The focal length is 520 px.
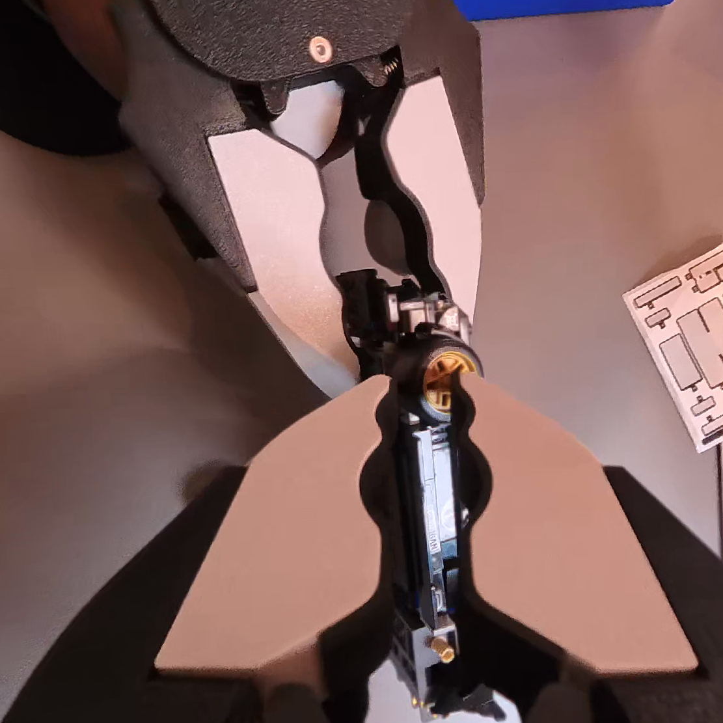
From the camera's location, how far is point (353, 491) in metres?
0.09

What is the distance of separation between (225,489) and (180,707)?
0.04 m

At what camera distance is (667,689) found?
0.05 meters

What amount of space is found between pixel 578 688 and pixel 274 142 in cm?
14.6

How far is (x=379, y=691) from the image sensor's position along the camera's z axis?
226 mm

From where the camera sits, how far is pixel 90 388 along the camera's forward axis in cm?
23.4

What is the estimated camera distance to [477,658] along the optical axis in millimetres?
69

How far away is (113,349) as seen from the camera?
9.40 inches

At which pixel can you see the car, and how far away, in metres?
[427, 519], 0.151 metres

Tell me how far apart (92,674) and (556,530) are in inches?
2.54

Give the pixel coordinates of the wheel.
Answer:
[443,376]

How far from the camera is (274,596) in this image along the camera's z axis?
0.07 metres

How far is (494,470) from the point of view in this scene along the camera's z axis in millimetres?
90

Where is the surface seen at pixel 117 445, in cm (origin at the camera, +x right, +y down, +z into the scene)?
(-9.9, 3.7, 23.0)

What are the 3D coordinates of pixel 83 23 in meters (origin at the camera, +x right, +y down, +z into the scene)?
(-0.081, -0.099, 0.180)
